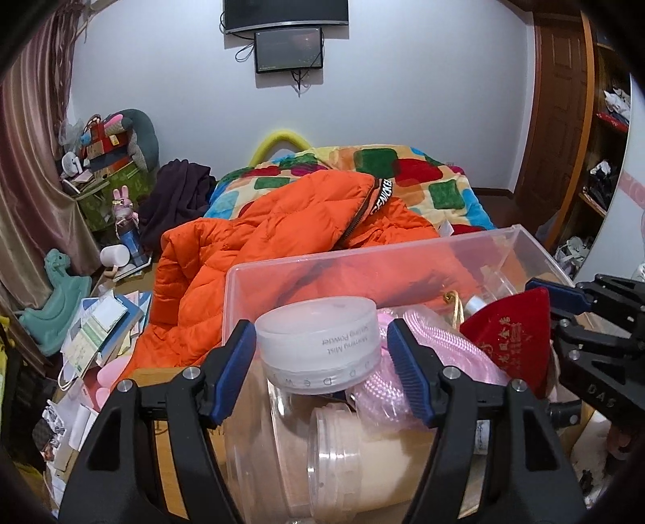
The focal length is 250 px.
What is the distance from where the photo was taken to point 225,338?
0.11 meters

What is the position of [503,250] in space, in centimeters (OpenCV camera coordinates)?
(17.2, -0.9, 19.0)

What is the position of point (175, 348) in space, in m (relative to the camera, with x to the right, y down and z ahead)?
(-0.225, 0.136, 0.314)

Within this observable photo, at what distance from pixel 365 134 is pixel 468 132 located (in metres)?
0.89

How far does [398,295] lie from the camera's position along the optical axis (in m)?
0.20

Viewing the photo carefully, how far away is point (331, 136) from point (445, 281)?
156.4 cm

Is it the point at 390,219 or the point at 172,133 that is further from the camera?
the point at 172,133

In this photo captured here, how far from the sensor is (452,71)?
1204mm

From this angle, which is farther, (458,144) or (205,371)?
(458,144)

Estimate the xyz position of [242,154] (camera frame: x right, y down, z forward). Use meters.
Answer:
(-0.531, -0.702, 1.483)

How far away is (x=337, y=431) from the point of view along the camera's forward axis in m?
0.08

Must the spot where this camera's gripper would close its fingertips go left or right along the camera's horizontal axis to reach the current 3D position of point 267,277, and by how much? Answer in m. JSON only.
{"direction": "left", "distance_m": 0.035}

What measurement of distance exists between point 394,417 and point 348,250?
0.334 ft

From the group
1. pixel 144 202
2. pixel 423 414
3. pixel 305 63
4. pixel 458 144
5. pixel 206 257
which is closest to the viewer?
pixel 423 414

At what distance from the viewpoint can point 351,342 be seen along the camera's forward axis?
93mm

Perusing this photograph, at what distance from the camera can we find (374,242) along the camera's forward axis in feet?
0.97

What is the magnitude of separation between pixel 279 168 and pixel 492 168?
80.56 inches

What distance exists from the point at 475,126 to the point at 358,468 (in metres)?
2.22

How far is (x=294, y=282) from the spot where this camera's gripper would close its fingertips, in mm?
40

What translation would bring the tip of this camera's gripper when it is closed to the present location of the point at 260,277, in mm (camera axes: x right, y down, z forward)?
(-39, -24, 21)

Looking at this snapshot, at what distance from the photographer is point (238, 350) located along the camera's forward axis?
0.292 feet

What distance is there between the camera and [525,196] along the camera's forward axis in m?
1.68

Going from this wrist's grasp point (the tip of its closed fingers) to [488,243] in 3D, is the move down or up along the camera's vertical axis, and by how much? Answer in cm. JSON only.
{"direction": "up", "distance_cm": 4.9}

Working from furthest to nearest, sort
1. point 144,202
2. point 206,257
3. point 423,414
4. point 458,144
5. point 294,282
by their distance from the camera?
1. point 458,144
2. point 144,202
3. point 206,257
4. point 294,282
5. point 423,414

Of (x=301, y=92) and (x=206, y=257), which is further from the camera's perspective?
(x=301, y=92)

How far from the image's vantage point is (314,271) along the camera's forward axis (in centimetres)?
15.7

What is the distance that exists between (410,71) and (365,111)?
459 mm
